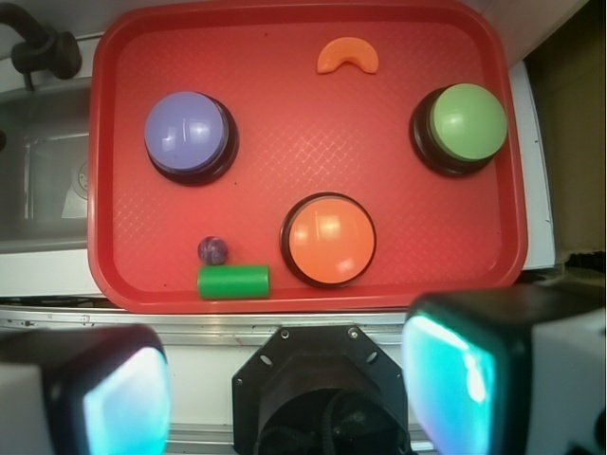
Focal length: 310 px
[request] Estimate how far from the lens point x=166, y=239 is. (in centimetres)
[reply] Depth: 29.5cm.
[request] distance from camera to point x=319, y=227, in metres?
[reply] Somewhere near 0.264m.
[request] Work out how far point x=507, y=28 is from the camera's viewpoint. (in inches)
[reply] Approximately 11.2in.
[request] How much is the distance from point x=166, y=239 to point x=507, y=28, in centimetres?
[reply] It comes to 39.5cm.
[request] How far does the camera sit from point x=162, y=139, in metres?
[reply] Maybe 0.271m.
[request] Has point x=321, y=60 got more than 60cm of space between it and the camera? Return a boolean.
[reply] False
